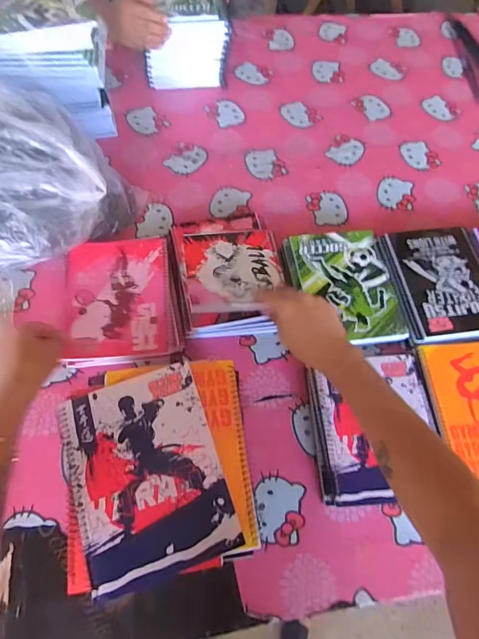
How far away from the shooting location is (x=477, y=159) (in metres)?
0.878

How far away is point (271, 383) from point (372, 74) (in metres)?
0.803

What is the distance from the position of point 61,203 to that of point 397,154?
659 mm

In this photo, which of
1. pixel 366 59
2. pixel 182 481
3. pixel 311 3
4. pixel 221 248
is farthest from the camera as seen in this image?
pixel 311 3

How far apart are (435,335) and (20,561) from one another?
639 mm

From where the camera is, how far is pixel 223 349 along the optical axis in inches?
25.27

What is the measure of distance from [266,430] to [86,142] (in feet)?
1.710

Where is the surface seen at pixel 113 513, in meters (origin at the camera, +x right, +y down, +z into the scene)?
(-0.124, 0.191, 0.407)

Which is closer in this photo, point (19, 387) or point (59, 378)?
point (19, 387)

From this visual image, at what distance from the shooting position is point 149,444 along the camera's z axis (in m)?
0.434

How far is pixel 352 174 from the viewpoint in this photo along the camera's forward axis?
820 millimetres

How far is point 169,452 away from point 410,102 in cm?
92.1

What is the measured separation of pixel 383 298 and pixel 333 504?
31.5 cm

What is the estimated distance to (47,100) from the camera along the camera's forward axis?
0.613 metres

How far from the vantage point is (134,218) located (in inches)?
28.98

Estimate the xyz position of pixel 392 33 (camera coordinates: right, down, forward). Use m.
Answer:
(0.385, -0.722, 1.043)

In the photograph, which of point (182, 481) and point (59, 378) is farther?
point (59, 378)

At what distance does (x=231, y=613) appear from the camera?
0.500 meters

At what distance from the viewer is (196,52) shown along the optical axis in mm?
830

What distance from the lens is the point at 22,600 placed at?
0.488 meters

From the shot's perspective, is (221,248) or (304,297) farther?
(221,248)

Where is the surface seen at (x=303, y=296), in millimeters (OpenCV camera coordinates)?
(83, -30, 533)

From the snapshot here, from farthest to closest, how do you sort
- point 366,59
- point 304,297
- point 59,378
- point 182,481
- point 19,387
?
point 366,59
point 59,378
point 304,297
point 19,387
point 182,481
